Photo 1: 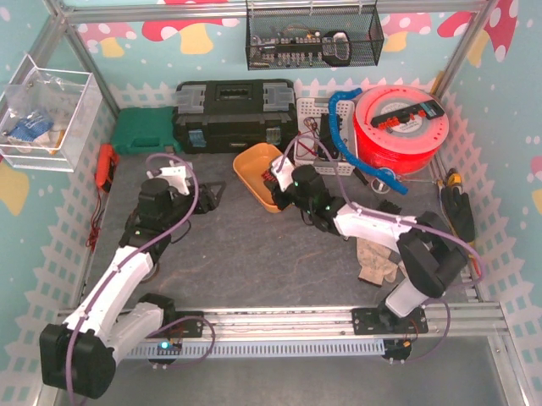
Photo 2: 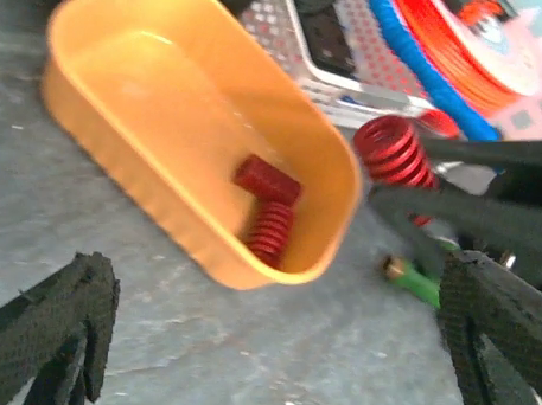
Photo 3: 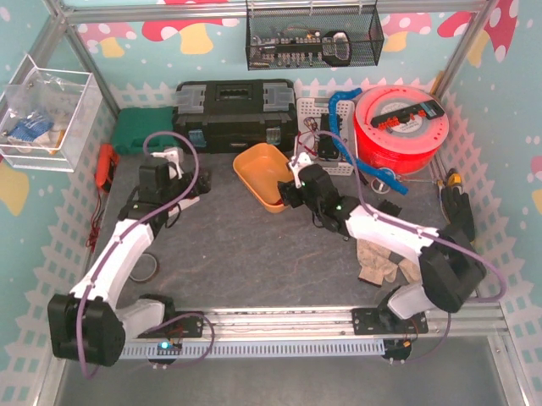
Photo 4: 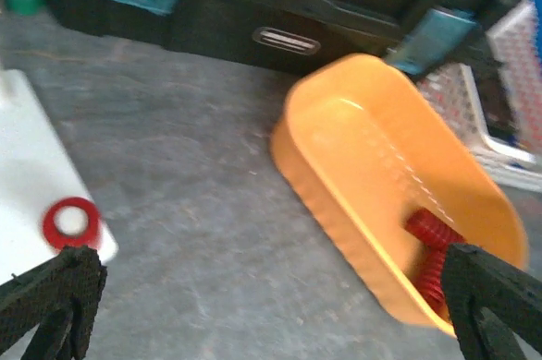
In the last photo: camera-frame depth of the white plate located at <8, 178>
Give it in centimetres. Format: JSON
{"estimate_cm": 24.4}

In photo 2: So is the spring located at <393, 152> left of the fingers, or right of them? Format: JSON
{"estimate": "right"}

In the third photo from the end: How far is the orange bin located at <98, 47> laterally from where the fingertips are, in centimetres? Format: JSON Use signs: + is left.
{"left_cm": 14.8}

